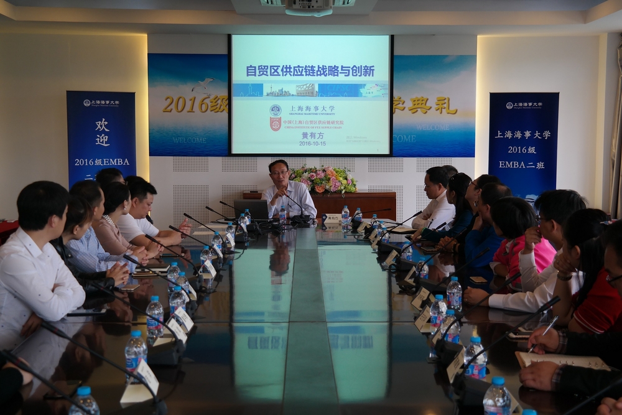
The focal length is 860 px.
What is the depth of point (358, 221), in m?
6.870
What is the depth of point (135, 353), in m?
2.413
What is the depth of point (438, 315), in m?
3.227
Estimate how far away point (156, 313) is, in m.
3.087
